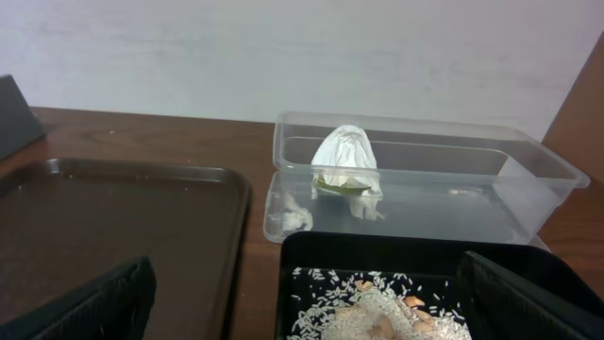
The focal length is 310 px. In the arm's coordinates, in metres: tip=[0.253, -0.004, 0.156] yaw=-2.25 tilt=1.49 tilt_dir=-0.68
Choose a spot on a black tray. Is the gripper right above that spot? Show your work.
Black tray: pixel (346, 253)
Where the gripper would land: below the picture
Offset right in the picture ≈ 0.053 m
Offset up in the picture ≈ 0.157 m
Picture right, in the arm's axes = (cos(yaw), sin(yaw)) = (cos(-2.25), sin(-2.25)) = (-0.628, -0.778)
Picture up, in the arm's axes = (-sin(yaw), cos(yaw)) = (0.778, -0.628)
Move = offset right × picture right + offset up × picture up = 0.053 × (-0.628, -0.778) + 0.157 × (0.778, -0.628) = (0.089, -0.140) m
Target = tip + move = (0.253, -0.004) + (0.089, -0.140) = (0.342, -0.144) m
Distance to move = √(0.089² + (-0.140)²) = 0.166 m
Lined up (within 0.02 m)? 0.166 ≥ 0.02, so no
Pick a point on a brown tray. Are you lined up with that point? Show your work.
Brown tray: pixel (95, 212)
Where the gripper would land: below the picture
Offset right in the picture ≈ -0.226 m
Offset up in the picture ≈ 0.210 m
Picture right, in the arm's axes = (cos(yaw), sin(yaw)) = (cos(-2.25), sin(-2.25)) = (-0.628, -0.778)
Picture up, in the arm's axes = (-sin(yaw), cos(yaw)) = (0.778, -0.628)
Move = offset right × picture right + offset up × picture up = -0.226 × (-0.628, -0.778) + 0.210 × (0.778, -0.628) = (0.305, 0.044) m
Target = tip + move = (0.253, -0.004) + (0.305, 0.044) = (0.558, 0.040) m
Distance to move = √(0.305² + 0.044²) = 0.308 m
Lined up (within 0.02 m)? 0.308 ≥ 0.02, so no
